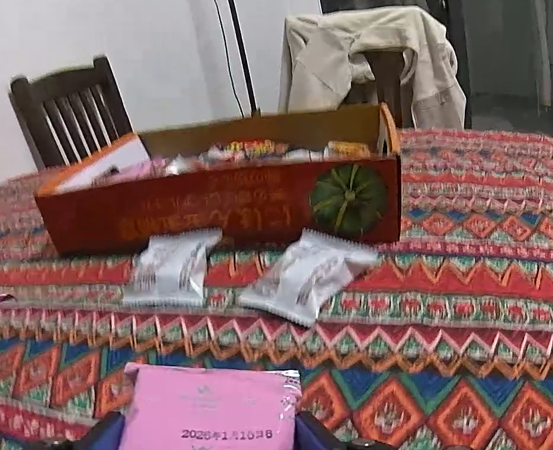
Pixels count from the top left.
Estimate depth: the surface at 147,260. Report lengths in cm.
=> ~31.5 centimeters
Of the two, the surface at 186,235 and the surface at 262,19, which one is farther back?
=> the surface at 262,19
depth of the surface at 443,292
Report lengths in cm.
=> ~26.1 centimeters
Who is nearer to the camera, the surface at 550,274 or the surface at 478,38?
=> the surface at 550,274
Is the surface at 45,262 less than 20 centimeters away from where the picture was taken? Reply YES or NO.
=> NO
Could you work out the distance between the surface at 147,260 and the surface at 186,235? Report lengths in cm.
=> ~4.4 centimeters
